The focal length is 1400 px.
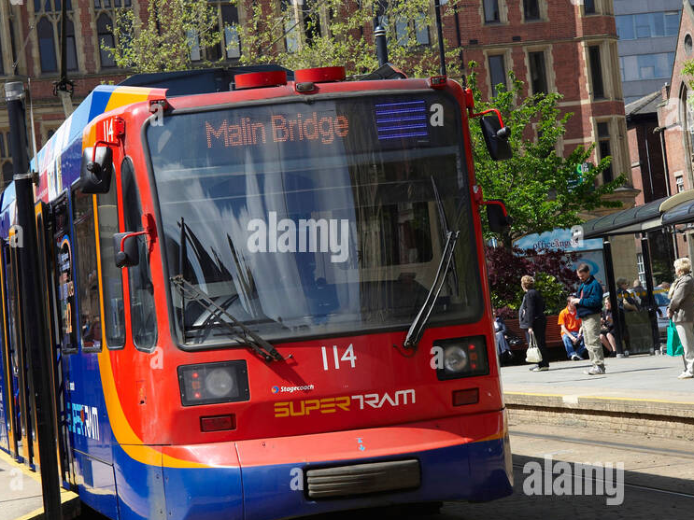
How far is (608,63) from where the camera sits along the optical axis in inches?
2397

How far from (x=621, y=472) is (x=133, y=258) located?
18.2 ft

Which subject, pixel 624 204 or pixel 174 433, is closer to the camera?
pixel 174 433

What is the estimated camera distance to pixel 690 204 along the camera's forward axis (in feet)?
80.3

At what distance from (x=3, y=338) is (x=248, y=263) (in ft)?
25.5

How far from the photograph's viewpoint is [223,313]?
8678mm

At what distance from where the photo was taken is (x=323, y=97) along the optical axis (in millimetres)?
9182

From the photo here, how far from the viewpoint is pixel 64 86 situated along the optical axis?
20.2 m

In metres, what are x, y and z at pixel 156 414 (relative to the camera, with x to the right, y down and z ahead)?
(-1.19, 0.97, 8.71)

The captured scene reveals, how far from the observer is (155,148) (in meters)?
8.93

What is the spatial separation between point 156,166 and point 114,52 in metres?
36.5

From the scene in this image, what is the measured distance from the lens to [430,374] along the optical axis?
8.90 meters

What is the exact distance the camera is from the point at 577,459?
13731 millimetres

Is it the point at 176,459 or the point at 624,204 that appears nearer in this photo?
the point at 176,459

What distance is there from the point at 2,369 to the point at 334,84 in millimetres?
8249

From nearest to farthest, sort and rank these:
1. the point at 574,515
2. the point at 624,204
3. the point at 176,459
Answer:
the point at 176,459 < the point at 574,515 < the point at 624,204

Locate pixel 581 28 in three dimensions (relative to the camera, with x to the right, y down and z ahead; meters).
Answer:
(10.05, -9.94, 60.67)

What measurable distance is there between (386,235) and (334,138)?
2.37 ft

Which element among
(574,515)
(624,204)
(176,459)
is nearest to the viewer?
(176,459)

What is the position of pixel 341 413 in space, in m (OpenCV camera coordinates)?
(-0.04, 0.95, 8.70)

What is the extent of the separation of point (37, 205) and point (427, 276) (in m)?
4.08

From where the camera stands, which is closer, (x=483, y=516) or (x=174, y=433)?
(x=174, y=433)

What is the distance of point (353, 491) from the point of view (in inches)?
334
